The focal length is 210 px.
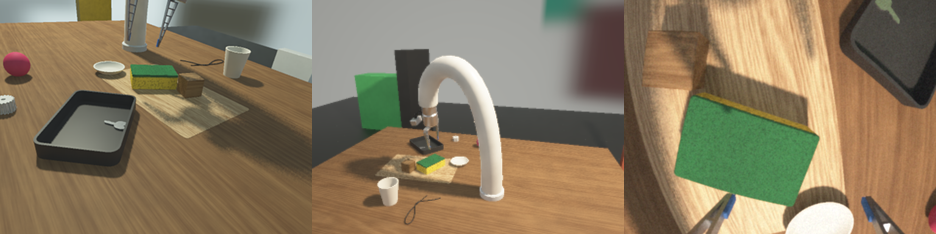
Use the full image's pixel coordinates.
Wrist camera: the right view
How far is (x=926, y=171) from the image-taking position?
0.247m

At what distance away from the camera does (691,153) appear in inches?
6.34

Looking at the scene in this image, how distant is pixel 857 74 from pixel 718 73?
0.456 feet

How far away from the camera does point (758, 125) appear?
165 millimetres

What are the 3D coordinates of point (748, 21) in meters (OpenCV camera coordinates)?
(-0.031, -0.089, 0.184)

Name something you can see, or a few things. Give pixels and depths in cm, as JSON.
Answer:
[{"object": "bowl", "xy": [819, 229], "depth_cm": 23.1}, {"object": "sponge", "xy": [743, 150], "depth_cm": 16.7}, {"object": "block", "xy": [675, 59], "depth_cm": 14.1}, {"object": "tray", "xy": [915, 33], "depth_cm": 20.5}, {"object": "key", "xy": [886, 5], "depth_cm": 19.2}]

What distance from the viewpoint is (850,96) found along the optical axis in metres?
0.211

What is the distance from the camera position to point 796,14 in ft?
0.619

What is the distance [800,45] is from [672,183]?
7.62 inches

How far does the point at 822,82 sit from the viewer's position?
20.4 cm

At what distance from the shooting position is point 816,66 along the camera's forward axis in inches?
7.88

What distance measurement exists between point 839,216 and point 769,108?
154mm

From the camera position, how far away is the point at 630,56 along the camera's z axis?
173 mm

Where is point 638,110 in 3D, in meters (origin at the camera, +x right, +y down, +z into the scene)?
(-0.144, -0.006, 0.184)
